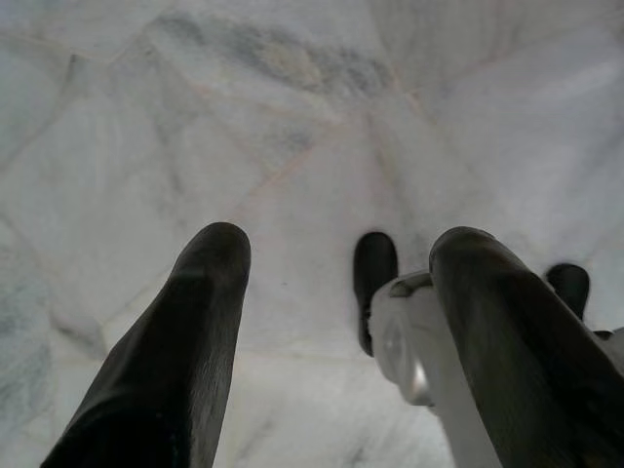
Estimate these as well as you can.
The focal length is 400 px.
What distance is there between the surface at column 445, row 47 and the surface at column 132, row 222? Answer: Looks like 23.1 inches.
How far away does the surface at column 471, row 169 sit from the point where this was shot? Answer: That's 24.4 inches.
Say the depth of the surface at column 355, row 424. Answer: Roughly 25.6 inches from the viewpoint.
Does the surface at column 132, row 222 lie beyond 14 inches of the camera? Yes or no? Answer: yes
Estimate the distance between the camera and the surface at column 445, row 47. Answer: That's 24.2 inches.
What's the distance to the surface at column 16, row 385 from the camera position? Answer: I'd say 27.4 inches.
Where along the depth axis is the surface at column 369, row 150, counting from the camera? Answer: It's about 24.7 inches away.
